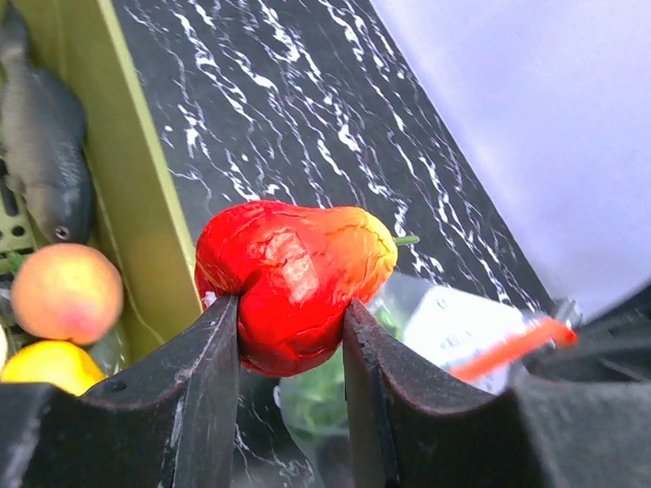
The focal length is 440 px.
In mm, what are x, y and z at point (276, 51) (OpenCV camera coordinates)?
(-67, -261, 593)

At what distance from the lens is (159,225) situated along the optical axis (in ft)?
0.880

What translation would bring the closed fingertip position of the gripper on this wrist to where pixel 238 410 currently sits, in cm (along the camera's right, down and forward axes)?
(-7.2, 13.8, 26.3)

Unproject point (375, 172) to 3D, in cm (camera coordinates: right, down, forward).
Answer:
(7.0, -10.2, 63.1)

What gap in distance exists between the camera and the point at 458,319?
0.255 metres

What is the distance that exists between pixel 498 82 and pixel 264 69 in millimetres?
395

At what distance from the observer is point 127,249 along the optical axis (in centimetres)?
31.7

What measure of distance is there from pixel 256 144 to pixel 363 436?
471 mm

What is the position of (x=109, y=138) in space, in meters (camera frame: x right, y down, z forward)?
(-0.153, -0.074, 0.301)

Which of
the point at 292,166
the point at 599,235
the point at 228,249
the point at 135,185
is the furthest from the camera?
the point at 599,235

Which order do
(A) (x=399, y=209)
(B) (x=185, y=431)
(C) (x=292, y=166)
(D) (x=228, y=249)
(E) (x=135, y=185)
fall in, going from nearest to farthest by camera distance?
(B) (x=185, y=431) → (D) (x=228, y=249) → (E) (x=135, y=185) → (C) (x=292, y=166) → (A) (x=399, y=209)

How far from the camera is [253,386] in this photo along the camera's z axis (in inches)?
16.79

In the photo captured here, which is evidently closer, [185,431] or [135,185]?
[185,431]

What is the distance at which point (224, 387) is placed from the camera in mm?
104

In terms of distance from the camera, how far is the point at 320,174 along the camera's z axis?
57.0 centimetres

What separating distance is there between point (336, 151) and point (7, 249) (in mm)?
400

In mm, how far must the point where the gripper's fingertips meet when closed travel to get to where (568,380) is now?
200

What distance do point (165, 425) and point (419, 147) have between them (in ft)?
2.289

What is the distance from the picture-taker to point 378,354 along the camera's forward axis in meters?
0.092

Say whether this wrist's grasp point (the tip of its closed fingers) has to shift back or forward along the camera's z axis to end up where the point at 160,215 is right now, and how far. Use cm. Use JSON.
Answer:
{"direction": "forward", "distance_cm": 11.7}

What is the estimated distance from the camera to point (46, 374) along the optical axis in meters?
0.258

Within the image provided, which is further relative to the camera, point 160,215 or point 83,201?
point 83,201

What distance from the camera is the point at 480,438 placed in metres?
0.041

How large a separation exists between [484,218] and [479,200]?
0.032m

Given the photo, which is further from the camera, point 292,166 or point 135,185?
point 292,166

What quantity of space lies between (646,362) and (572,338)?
4.0 centimetres

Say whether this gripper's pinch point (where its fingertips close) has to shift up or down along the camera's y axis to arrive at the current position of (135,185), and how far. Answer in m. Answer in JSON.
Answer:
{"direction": "up", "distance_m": 0.059}
